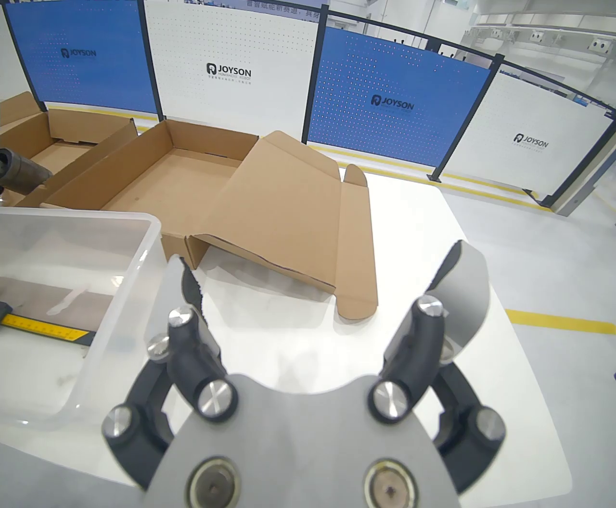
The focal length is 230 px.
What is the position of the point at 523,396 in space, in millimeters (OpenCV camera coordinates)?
(270, 189, 265)

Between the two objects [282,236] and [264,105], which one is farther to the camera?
[264,105]

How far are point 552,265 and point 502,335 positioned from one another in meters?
2.087

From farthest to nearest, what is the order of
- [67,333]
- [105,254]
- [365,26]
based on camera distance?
[365,26], [105,254], [67,333]

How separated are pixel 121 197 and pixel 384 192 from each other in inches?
20.79

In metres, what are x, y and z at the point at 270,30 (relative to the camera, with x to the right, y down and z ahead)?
(-0.287, -1.694, 1.717)

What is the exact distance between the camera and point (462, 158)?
222.7 centimetres

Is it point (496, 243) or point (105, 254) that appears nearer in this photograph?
point (105, 254)

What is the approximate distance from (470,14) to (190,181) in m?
3.367

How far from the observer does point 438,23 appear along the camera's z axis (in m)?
2.172

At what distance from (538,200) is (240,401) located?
3.508 m

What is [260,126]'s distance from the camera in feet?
7.399

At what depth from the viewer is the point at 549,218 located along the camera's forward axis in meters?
2.172

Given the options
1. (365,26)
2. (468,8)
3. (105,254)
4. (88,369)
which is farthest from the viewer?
(468,8)

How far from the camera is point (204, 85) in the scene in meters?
2.025

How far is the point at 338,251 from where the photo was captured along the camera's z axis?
0.375 metres

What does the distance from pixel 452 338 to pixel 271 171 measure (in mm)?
402

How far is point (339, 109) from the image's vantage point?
2083mm

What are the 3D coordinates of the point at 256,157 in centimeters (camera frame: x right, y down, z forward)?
(-9.5, -16.7, 43.3)

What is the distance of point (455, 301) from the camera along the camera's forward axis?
0.266 feet

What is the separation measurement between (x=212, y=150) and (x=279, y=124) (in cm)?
195.4

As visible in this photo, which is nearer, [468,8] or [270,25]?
[270,25]

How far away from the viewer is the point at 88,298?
10.50 inches
